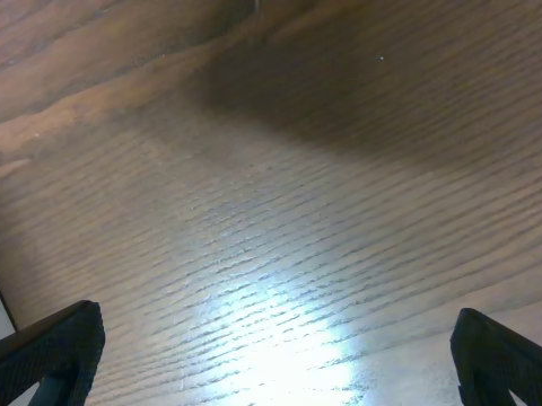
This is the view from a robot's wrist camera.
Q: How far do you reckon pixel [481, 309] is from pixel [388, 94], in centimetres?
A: That's roughly 11.5 cm.
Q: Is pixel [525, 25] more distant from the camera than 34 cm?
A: no
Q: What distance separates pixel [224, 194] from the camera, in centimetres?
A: Its depth is about 18.2 cm.
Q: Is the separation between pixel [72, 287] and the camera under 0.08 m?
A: no
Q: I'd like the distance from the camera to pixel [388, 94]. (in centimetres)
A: Close to 16.9 cm.
